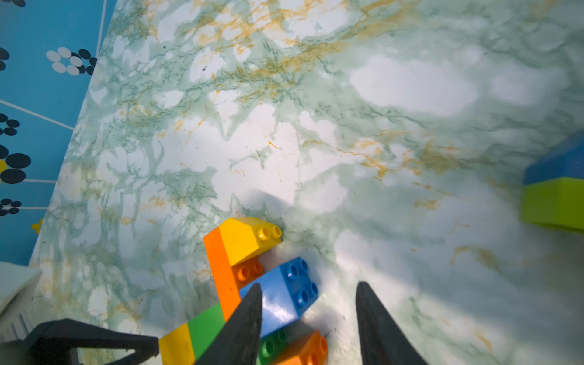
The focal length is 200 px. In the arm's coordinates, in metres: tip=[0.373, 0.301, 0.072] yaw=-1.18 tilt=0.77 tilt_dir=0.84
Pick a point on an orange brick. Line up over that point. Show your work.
Orange brick: pixel (232, 278)
Where the gripper would land: (334, 271)
Offset right in the image ≈ -0.067 m
Offset up in the image ≈ -0.004 m
Image right, in the arm's axes = (cos(yaw), sin(yaw)) = (cos(-1.18), sin(-1.18)) = (0.381, -0.925)
Image up, in the arm's axes = (-sin(yaw), cos(yaw)) = (0.925, 0.381)
Move = offset right × image right + offset up × image up = -0.067 × (0.381, -0.925) + (-0.004) × (0.925, 0.381) = (-0.029, 0.060) m
Target = tip + move = (0.373, 0.301) + (-0.029, 0.060) = (0.344, 0.361) m
Distance to move = √((-0.029)² + 0.060²) = 0.067 m
Lined up before the move (within 0.02 m)? 0.067 ≥ 0.02, so no
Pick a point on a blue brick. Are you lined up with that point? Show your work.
Blue brick: pixel (289, 288)
Where the gripper would land: (334, 271)
Offset right in the image ≈ -0.022 m
Offset up in the image ≈ -0.005 m
Image right, in the arm's axes = (cos(yaw), sin(yaw)) = (cos(-1.18), sin(-1.18)) = (0.381, -0.925)
Image up, in the arm's axes = (-sin(yaw), cos(yaw)) = (0.925, 0.381)
Move = offset right × image right + offset up × image up = -0.022 × (0.381, -0.925) + (-0.005) × (0.925, 0.381) = (-0.013, 0.018) m
Target = tip + move = (0.373, 0.301) + (-0.013, 0.018) = (0.360, 0.319) m
Distance to move = √((-0.013)² + 0.018²) = 0.022 m
Lined up (within 0.02 m)? 0.022 ≥ 0.02, so no
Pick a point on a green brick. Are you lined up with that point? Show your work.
Green brick: pixel (205, 326)
Where the gripper would land: (334, 271)
Offset right in the image ≈ -0.091 m
Offset up in the image ≈ -0.037 m
Image right, in the arm's axes = (cos(yaw), sin(yaw)) = (cos(-1.18), sin(-1.18)) = (0.381, -0.925)
Image up, in the arm's axes = (-sin(yaw), cos(yaw)) = (0.925, 0.381)
Move = offset right × image right + offset up × image up = -0.091 × (0.381, -0.925) + (-0.037) × (0.925, 0.381) = (-0.069, 0.070) m
Target = tip + move = (0.373, 0.301) + (-0.069, 0.070) = (0.304, 0.371) m
Distance to move = √((-0.069)² + 0.070²) = 0.098 m
Lined up (within 0.02 m)? 0.098 ≥ 0.02, so no
